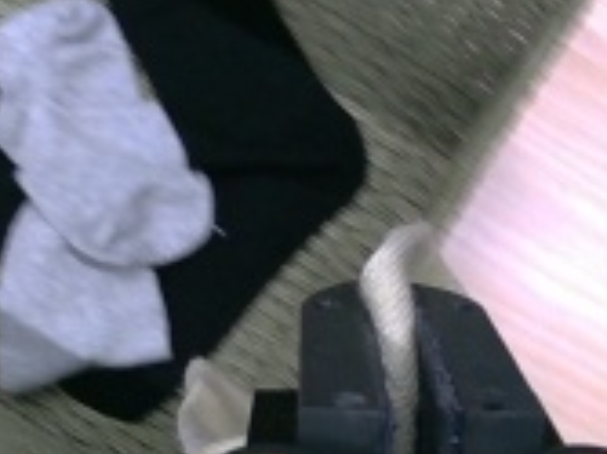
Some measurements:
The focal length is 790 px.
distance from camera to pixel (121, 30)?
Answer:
approximately 15.4 inches
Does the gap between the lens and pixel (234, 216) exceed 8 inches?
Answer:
yes
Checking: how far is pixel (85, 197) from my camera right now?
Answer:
approximately 13.9 inches
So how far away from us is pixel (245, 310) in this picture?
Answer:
approximately 14.6 inches
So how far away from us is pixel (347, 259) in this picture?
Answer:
approximately 15.0 inches
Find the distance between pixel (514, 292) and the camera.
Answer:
approximately 15.3 inches
